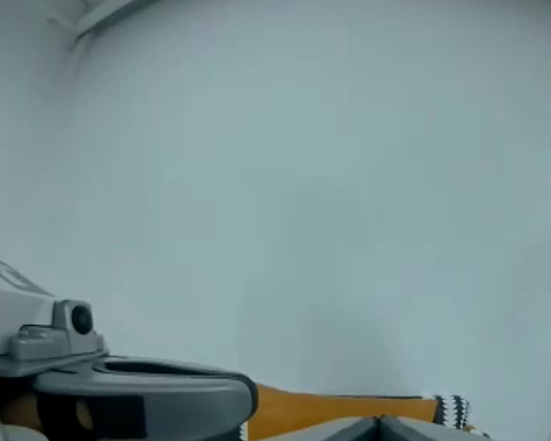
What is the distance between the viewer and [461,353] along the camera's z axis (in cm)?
57.8

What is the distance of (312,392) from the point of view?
2.433 ft

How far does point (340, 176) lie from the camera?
2.875 ft

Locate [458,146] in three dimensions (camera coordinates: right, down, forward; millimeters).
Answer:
(608, -307, 746)

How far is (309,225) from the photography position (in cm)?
87.8

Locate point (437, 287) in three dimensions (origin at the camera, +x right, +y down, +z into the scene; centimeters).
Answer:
(51.2, 19.9, 66.8)

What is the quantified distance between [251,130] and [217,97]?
27.4 centimetres

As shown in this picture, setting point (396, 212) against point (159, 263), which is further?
point (159, 263)

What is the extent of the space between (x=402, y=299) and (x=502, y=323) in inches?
14.98

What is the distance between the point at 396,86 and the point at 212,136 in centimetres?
74.3

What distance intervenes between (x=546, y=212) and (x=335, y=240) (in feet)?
2.627

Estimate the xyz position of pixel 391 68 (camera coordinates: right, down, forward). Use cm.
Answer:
(39.7, -63.5, 90.9)

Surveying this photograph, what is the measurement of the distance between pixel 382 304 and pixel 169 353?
0.901 metres

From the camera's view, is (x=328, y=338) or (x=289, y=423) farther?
(x=328, y=338)

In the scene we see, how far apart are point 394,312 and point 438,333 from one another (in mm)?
173

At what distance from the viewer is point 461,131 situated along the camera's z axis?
0.753 metres

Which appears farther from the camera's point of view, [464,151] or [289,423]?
[464,151]

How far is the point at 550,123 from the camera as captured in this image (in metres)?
0.628

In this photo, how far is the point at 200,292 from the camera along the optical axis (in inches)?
38.90

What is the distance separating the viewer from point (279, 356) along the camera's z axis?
82.2 cm

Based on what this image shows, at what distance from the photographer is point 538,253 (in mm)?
546
